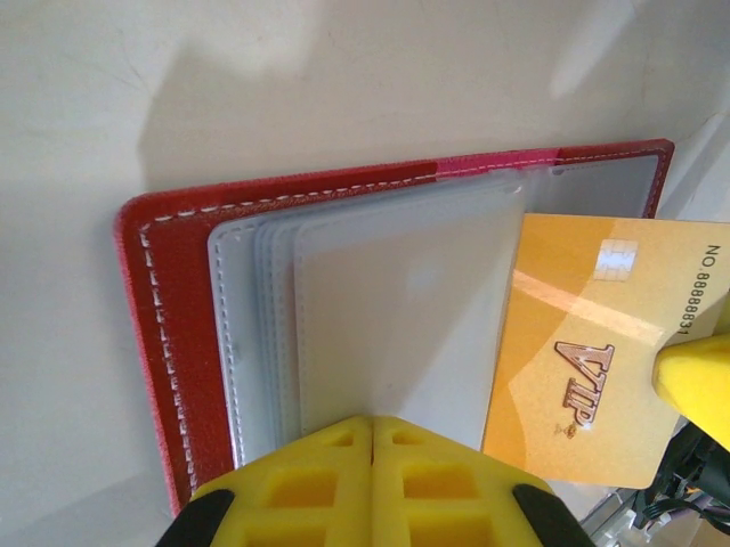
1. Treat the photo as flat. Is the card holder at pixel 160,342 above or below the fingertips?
above
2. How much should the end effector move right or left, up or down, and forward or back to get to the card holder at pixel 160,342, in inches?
1.2 left, 1.4 up, 0.6 back
